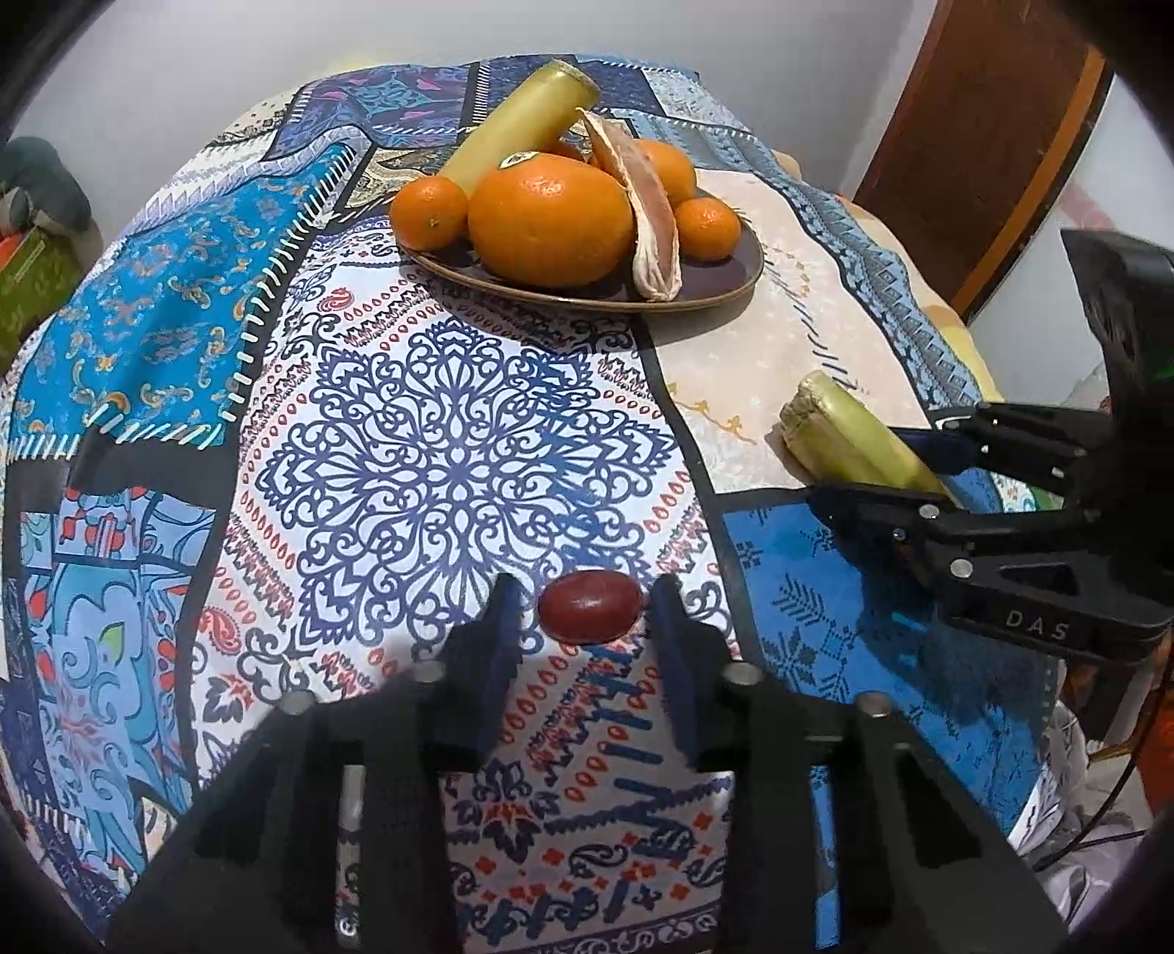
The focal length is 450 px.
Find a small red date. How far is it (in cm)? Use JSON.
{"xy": [589, 607], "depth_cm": 11.2}
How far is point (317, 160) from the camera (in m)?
0.225
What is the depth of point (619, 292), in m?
0.174
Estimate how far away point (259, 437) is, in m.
0.130
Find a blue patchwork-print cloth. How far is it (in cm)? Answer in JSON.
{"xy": [456, 470], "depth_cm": 14.1}
